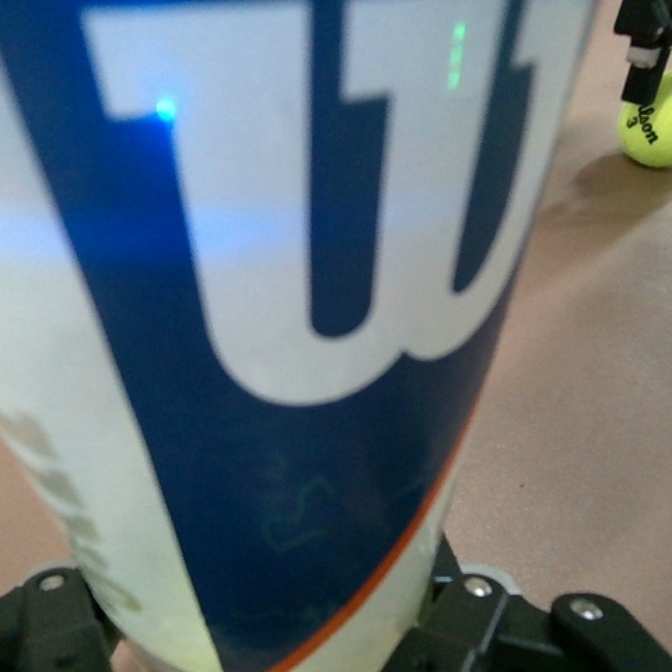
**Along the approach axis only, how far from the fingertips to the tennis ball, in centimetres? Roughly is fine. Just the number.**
26

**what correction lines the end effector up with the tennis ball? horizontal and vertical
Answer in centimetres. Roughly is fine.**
right by 28, then up by 20

